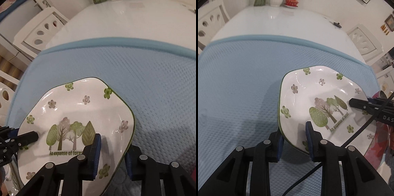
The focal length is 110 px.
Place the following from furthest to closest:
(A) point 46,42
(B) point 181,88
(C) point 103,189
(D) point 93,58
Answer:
(A) point 46,42 → (D) point 93,58 → (B) point 181,88 → (C) point 103,189

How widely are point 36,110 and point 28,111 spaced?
111 millimetres

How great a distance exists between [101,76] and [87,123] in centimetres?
8.9

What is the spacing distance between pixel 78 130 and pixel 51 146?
5.7 cm

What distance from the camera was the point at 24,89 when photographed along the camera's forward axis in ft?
0.998

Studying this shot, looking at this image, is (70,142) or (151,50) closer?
(70,142)

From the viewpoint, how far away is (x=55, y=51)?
301 millimetres

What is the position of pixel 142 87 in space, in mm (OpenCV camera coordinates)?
(68, -18, 152)

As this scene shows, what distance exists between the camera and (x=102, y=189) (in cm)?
7.5

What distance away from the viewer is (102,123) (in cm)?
14.1

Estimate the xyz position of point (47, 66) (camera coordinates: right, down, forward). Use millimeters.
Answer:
(-155, -98, 286)

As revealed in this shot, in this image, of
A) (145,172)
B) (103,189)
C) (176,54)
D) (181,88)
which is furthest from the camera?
(176,54)

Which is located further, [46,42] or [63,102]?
[46,42]

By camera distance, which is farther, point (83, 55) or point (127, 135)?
point (83, 55)

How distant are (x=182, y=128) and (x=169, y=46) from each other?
0.521ft

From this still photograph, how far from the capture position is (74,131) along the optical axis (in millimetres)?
149

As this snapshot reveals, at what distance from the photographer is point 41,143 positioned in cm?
15.4

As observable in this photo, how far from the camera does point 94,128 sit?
143mm

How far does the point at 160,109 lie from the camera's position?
0.421 feet

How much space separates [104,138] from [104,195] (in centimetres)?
9.6

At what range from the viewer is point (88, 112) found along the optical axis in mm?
158

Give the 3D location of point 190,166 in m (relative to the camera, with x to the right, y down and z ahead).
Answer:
(0.123, 0.090, 0.077)

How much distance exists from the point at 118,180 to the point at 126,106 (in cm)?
10.5
